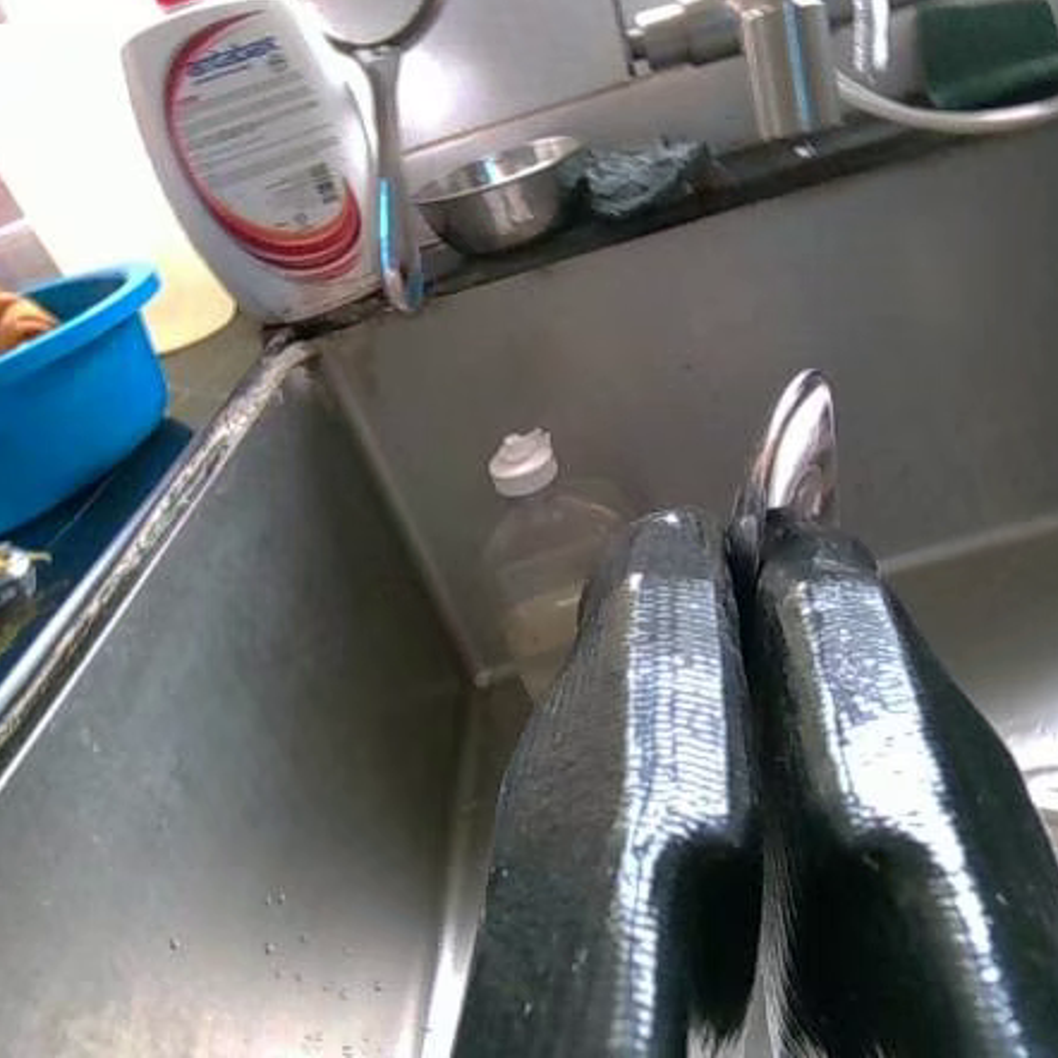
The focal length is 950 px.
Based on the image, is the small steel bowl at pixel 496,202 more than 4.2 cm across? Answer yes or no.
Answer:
Yes.
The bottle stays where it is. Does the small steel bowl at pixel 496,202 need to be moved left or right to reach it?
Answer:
Left.
